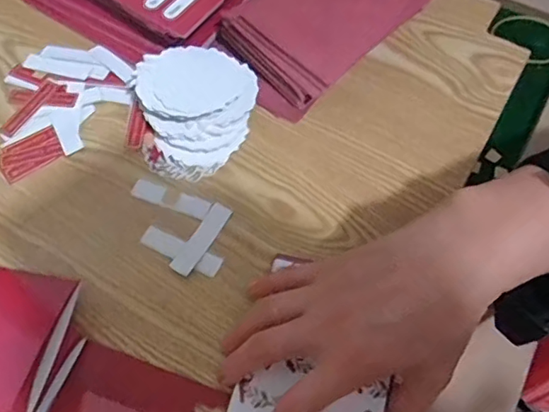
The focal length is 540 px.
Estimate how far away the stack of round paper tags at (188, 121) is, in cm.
40.8
